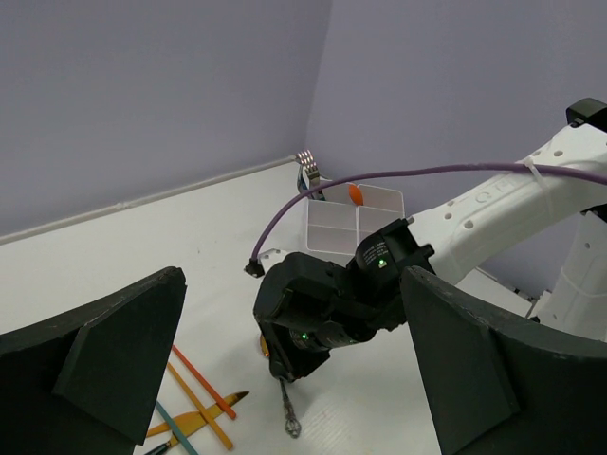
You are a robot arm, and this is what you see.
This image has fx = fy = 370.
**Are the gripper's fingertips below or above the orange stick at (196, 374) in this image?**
above

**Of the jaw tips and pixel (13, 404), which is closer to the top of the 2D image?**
the jaw tips

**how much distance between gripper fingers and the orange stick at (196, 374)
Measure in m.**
roughly 0.409 meters

